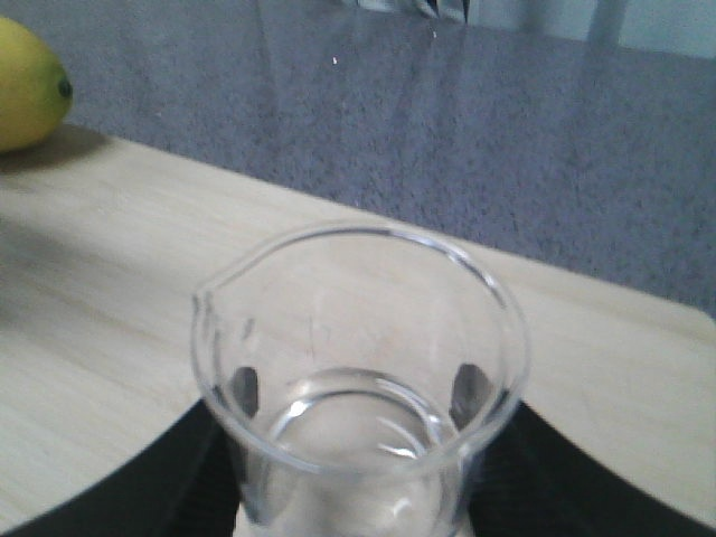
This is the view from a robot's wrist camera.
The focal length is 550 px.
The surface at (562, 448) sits 8.1 cm from the camera.
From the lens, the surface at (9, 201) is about 24.5 cm away.
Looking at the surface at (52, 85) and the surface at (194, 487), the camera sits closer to the surface at (194, 487).
